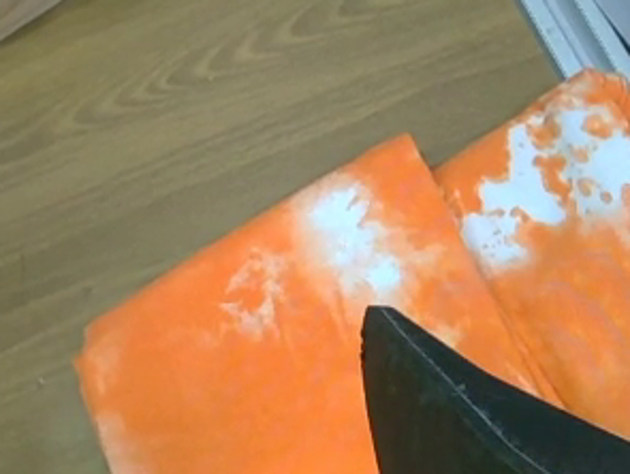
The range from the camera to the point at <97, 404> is 13 in.
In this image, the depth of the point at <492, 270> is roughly 14 in.
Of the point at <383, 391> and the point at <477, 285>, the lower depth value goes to the point at <383, 391>.
